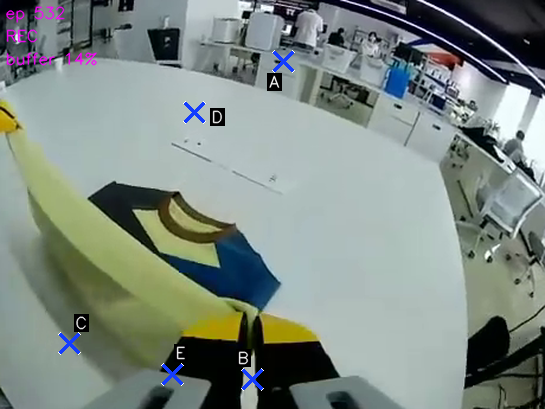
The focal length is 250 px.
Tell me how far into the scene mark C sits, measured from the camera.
The depth is 18.5 centimeters.
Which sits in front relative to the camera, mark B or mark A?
That's mark B.
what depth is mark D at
Close to 69.5 centimeters.
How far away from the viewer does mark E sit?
Roughly 6.2 centimeters from the viewpoint.
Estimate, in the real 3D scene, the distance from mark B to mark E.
roughly 21.5 centimeters
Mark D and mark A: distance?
Straight line: 174.0 centimeters.
